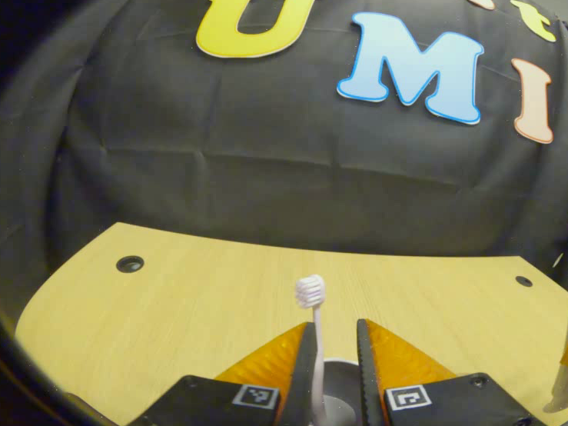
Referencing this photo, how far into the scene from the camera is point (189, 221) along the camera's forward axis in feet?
2.056

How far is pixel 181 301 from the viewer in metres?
0.352

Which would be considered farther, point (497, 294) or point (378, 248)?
point (378, 248)

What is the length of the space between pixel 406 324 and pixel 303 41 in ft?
2.271

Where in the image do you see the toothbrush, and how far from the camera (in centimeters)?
(310,291), 14.9 centimeters

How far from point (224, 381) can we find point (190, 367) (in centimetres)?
22.7

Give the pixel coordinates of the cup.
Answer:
(337, 406)

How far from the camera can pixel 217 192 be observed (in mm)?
589

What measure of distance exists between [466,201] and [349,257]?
366 millimetres

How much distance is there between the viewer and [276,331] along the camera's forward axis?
1.015ft

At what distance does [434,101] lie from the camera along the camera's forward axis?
1.471 ft

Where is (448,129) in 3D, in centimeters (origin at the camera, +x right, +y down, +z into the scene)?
(38.9, -23.8, 46.9)

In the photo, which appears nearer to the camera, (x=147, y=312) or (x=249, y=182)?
(x=147, y=312)

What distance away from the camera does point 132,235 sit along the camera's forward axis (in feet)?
1.766

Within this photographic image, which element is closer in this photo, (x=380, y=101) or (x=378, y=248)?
(x=380, y=101)

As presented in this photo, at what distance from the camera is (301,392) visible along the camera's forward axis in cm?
6.6

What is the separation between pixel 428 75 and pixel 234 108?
1.549ft

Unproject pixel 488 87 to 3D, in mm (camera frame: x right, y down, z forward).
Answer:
(483, -369, 372)

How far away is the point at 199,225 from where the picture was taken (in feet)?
2.055
